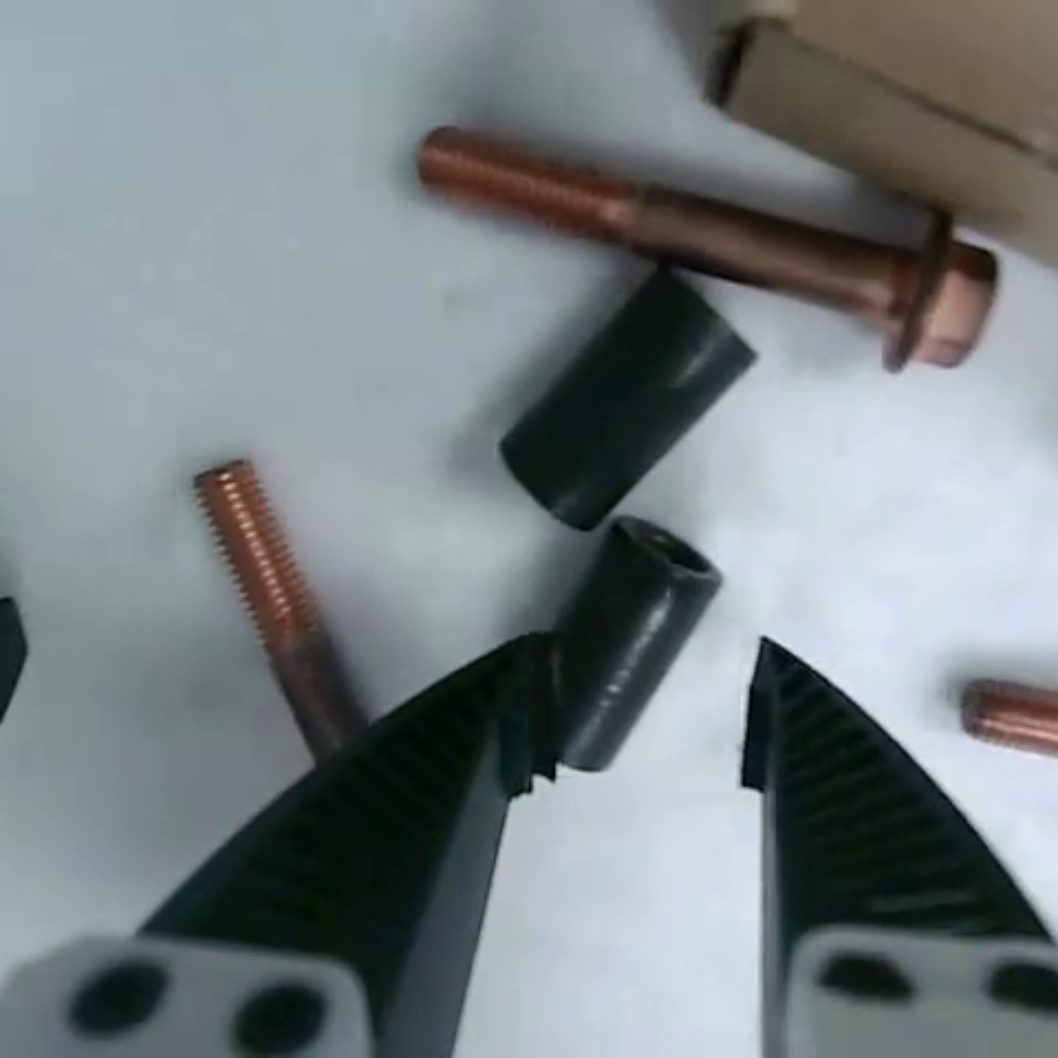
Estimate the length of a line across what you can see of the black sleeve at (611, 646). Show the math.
Physical size ≈ 1.7 cm
Endpoints: (562, 616), (664, 678)
Size in pixels = √((664 - 562)² + (678 - 616)²) = 119 px
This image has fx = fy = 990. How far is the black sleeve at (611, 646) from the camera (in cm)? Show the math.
Distance from the camera = focal length × physical size / size in pixels = 990 × 1.7 / 119 = 14.1 cm
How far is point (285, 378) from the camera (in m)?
0.15
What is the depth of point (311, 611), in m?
0.15
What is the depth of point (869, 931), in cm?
8.2
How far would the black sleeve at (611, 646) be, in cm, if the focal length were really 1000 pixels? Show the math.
Distance from the camera = focal length × physical size / size in pixels = 1000 × 1.7 / 119 = 14.3 cm
